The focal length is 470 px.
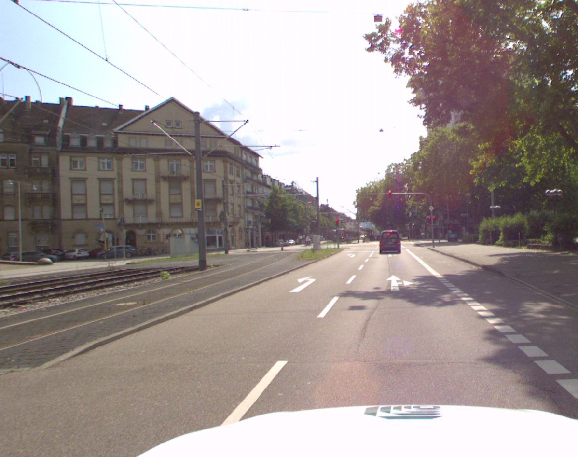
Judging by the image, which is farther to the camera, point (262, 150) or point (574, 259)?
point (262, 150)

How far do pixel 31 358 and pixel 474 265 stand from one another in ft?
60.2

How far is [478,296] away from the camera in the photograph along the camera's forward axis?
10.3 m

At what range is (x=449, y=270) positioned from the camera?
1865cm

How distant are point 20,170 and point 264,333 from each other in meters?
76.9

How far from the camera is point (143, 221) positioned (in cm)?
7817

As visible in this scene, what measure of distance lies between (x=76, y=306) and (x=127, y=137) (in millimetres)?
70096

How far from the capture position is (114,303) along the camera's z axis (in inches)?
488

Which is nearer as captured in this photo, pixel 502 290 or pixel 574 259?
pixel 502 290

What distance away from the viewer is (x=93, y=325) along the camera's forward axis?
9151 millimetres

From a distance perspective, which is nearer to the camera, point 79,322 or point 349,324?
point 349,324

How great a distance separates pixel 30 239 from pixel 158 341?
75251mm

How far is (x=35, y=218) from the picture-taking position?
248 ft

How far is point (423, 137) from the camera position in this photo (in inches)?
2683

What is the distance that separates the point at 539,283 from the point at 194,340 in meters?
9.38

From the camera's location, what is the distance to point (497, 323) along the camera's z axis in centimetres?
700

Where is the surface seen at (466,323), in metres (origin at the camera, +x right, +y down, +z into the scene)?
(2.90, 1.53, 7.17)

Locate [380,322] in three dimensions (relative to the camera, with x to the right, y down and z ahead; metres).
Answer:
(1.61, 1.58, 7.85)

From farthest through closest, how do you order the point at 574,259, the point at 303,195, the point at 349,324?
the point at 303,195
the point at 574,259
the point at 349,324

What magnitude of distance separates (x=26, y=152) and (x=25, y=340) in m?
75.0

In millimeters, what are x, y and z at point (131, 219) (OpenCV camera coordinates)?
(-22230, -1291, 77777)

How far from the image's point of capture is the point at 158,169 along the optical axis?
79.0 meters

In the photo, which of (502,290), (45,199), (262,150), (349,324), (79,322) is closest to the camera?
(349,324)
